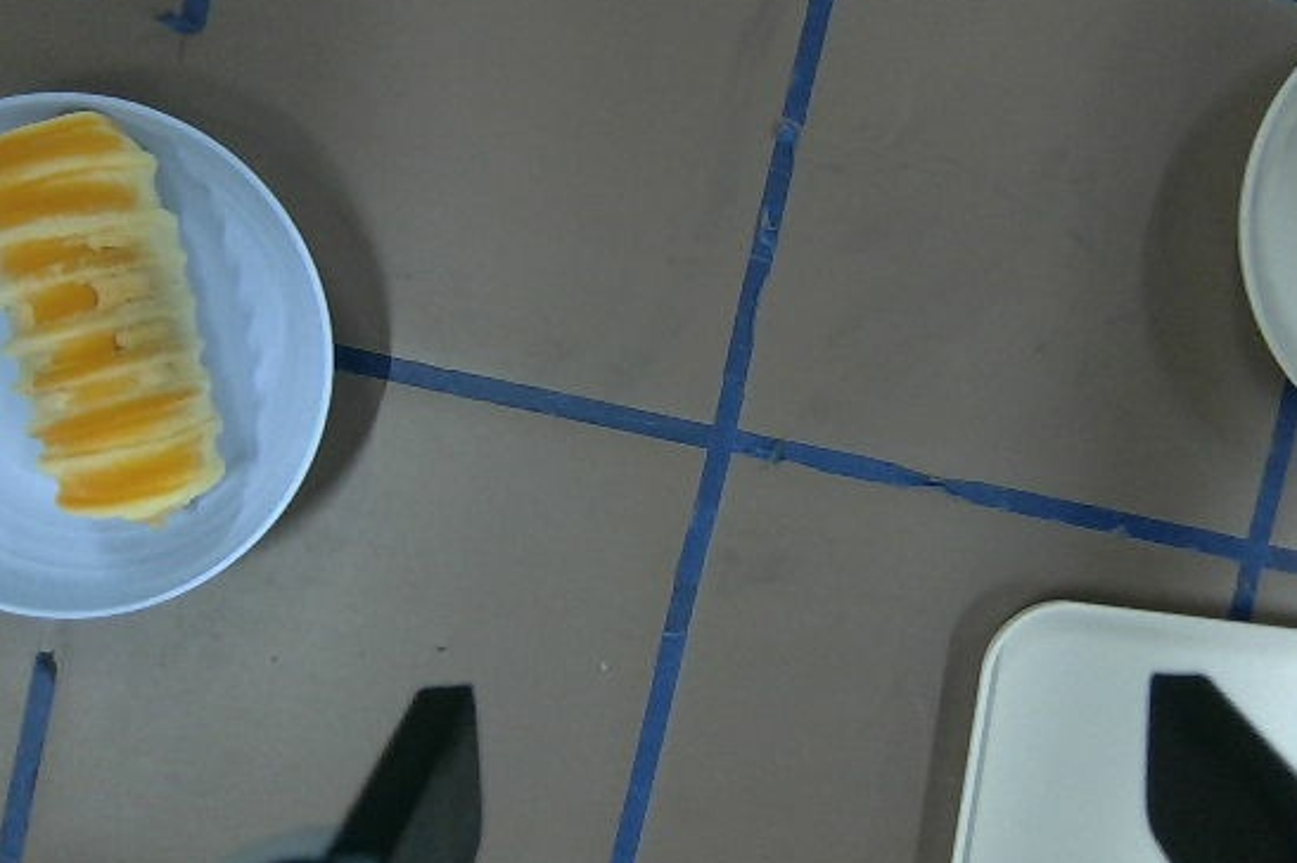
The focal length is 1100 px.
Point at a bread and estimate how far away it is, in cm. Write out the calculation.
Pixel: (84, 252)
Edges: (43, 123), (161, 518)
Apparent size = √((161 − 43)² + (518 − 123)²) = 412 px
True size ≈ 15.3 cm
Distance = focal length × true size ÷ apparent size = 1100 × 15.3 ÷ 412 = 40.8 cm
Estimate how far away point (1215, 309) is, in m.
0.47
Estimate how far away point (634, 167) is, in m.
0.46
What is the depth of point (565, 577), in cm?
46.0
